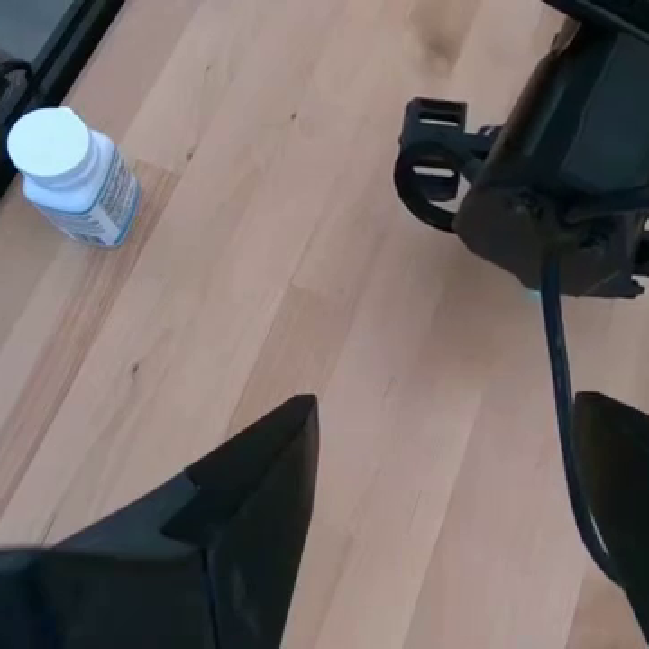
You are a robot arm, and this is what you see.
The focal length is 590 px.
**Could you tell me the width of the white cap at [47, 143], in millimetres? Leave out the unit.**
39

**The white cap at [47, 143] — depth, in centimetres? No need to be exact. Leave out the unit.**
30

